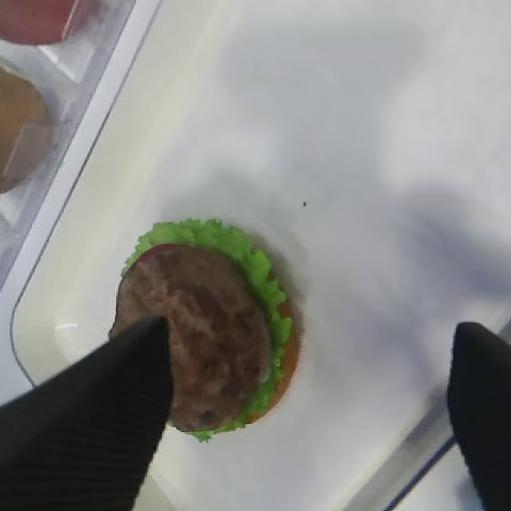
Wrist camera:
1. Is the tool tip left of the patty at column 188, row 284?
no
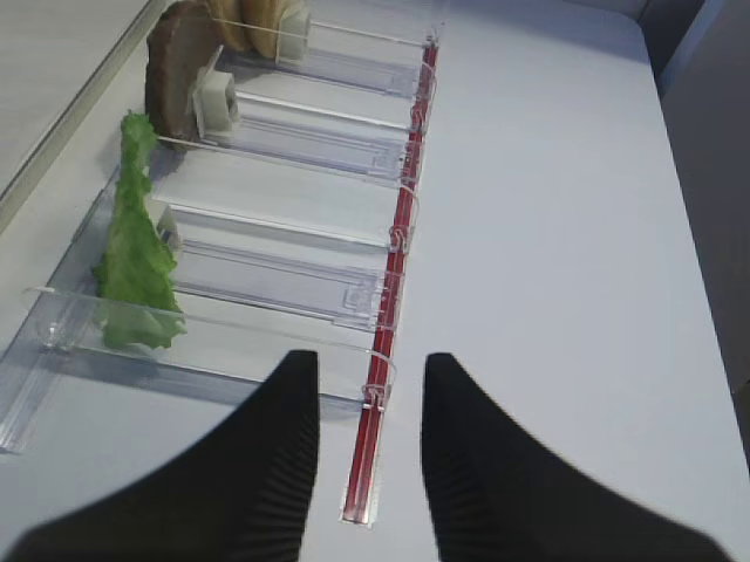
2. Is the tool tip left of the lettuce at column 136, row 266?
no
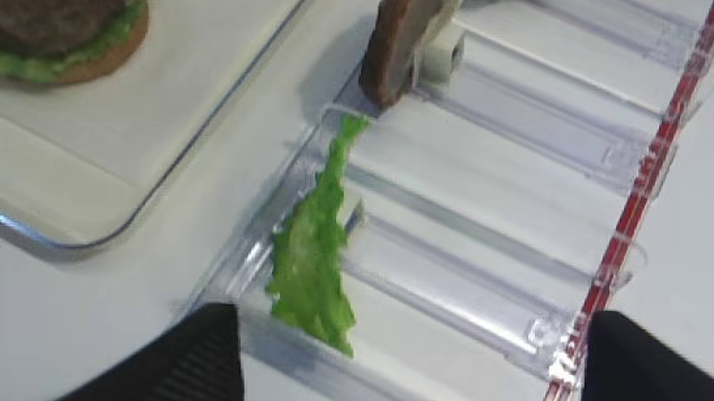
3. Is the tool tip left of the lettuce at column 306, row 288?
no
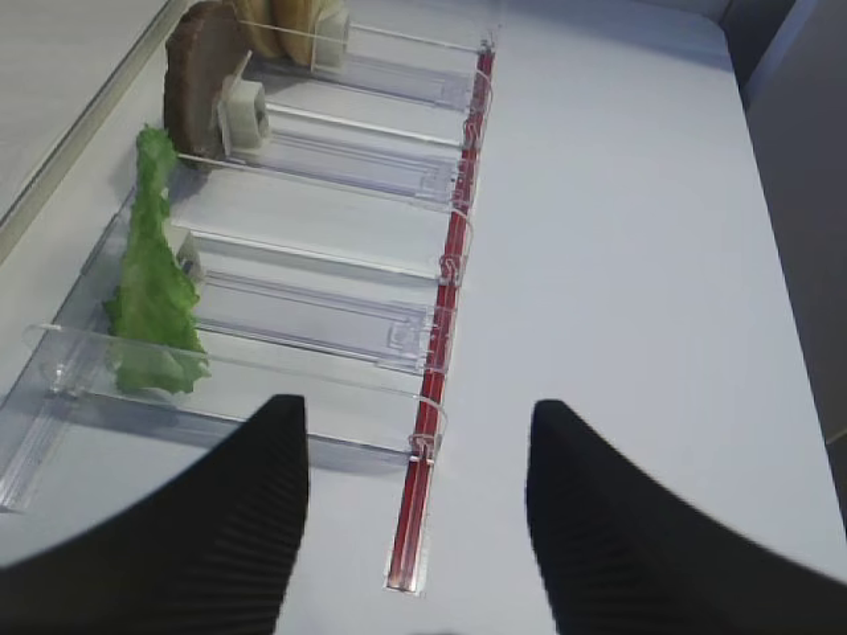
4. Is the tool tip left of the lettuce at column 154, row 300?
no
